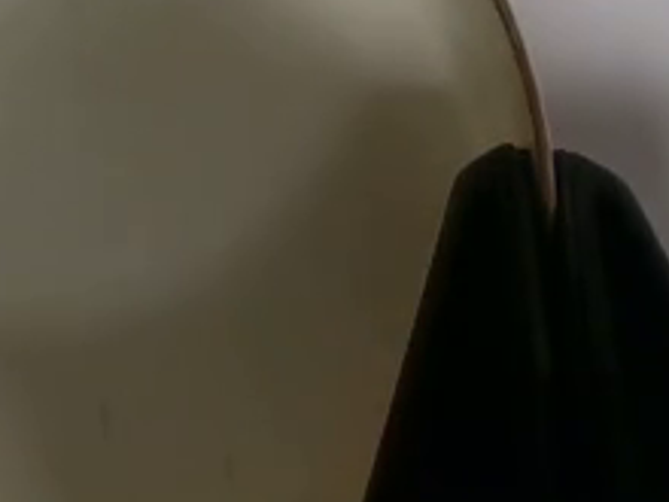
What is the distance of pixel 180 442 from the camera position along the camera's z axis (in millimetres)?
171

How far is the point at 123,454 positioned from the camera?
0.172m

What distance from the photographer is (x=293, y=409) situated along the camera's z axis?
0.166m

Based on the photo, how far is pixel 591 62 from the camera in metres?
0.146

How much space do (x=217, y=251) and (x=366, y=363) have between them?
0.101ft

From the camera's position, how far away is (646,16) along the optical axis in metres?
0.143

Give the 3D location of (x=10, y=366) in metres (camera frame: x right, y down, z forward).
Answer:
(-0.053, 0.019, 0.176)

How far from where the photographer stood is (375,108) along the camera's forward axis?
0.156 meters

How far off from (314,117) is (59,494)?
2.95 inches

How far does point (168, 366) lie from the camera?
171 mm

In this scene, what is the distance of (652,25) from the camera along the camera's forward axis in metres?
0.143

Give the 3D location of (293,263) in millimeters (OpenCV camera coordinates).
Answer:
(-6, 2, 165)

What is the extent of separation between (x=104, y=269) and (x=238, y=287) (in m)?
0.023

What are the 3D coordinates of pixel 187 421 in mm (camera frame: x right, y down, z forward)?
(-24, 28, 171)

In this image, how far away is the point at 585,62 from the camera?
14.6 cm

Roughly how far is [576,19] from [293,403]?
0.076m

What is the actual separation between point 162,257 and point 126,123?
0.023 meters

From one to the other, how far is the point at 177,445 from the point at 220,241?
3.4 cm
